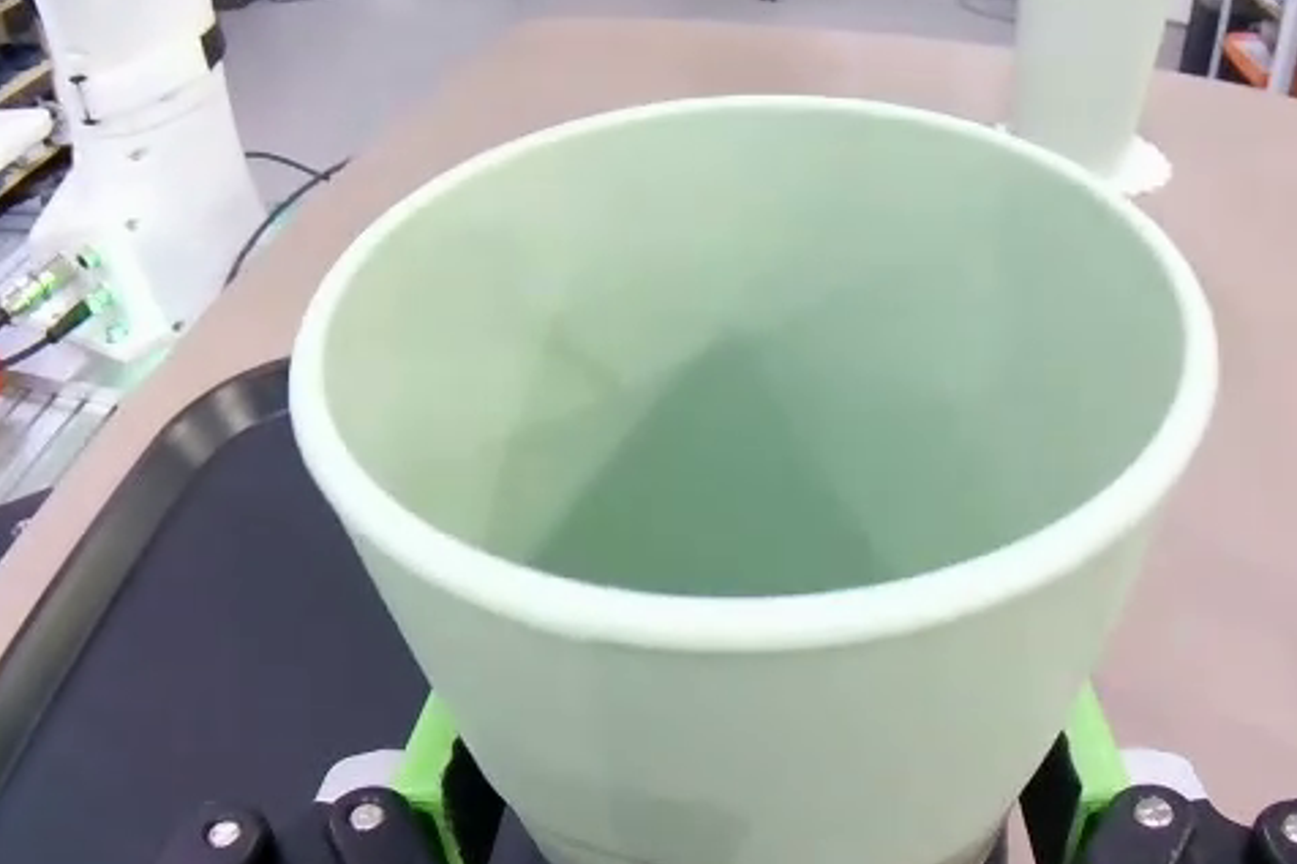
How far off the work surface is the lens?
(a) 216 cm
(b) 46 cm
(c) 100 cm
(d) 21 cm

d

